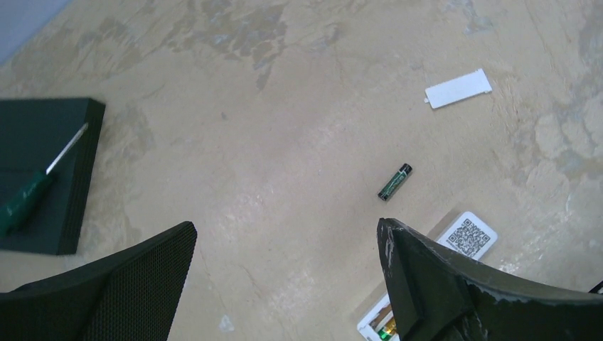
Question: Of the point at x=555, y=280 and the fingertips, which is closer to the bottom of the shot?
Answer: The point at x=555, y=280

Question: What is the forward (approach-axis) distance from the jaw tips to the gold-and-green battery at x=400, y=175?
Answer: 121mm

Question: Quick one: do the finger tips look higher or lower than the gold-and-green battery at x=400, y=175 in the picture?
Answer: Lower

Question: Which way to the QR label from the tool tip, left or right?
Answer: Right

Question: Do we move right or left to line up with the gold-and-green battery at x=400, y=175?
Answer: Right

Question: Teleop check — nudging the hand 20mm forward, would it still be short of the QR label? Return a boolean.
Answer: True

